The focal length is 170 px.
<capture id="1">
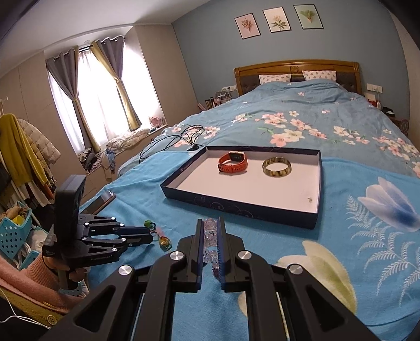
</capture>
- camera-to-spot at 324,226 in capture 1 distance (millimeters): 184
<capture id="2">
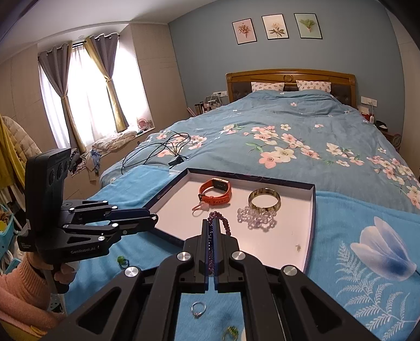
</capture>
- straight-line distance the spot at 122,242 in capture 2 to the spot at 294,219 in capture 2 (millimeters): 322
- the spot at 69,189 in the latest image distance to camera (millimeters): 1477
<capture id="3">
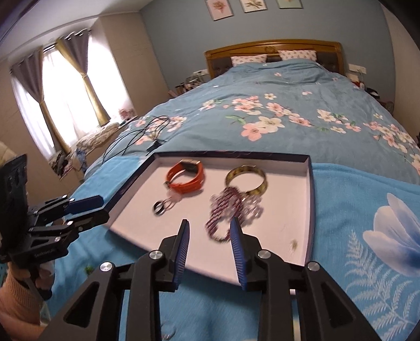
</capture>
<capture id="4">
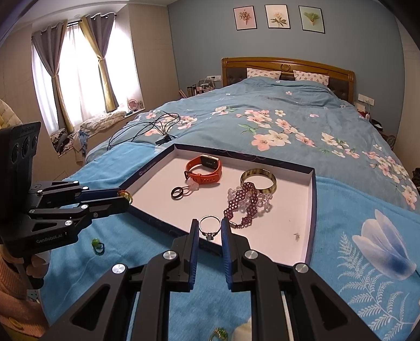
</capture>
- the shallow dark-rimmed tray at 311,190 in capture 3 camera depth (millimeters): 173
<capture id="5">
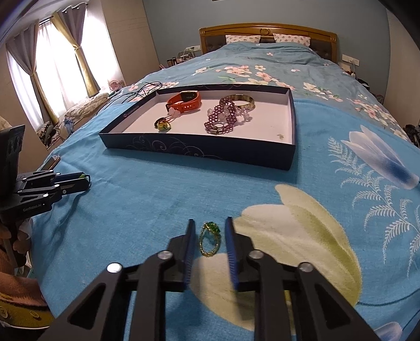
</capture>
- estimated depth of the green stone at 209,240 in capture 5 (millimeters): 122
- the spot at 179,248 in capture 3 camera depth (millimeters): 86
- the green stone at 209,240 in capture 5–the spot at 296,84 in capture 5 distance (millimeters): 785
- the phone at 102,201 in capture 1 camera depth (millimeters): 404
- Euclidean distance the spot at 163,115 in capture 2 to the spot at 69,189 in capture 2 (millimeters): 1810
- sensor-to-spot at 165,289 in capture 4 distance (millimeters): 56
